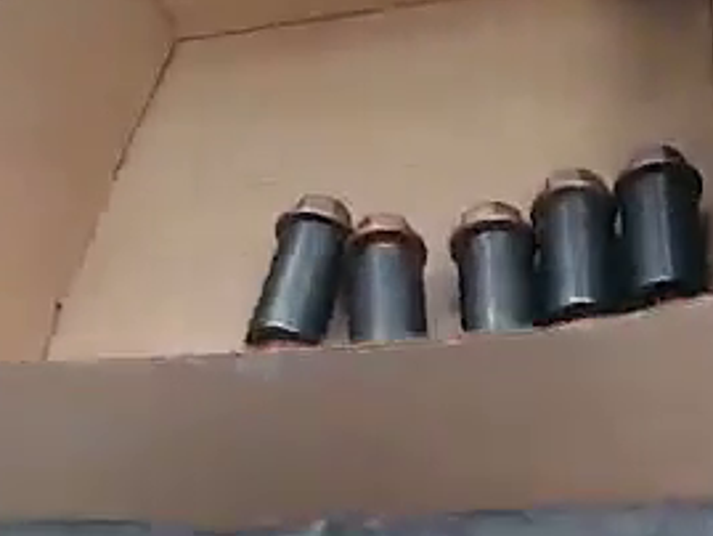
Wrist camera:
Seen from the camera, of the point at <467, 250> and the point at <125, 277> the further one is the point at <125, 277>.
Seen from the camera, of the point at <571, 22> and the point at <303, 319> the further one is the point at <571, 22>.
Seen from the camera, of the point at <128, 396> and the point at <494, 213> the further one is the point at <494, 213>.
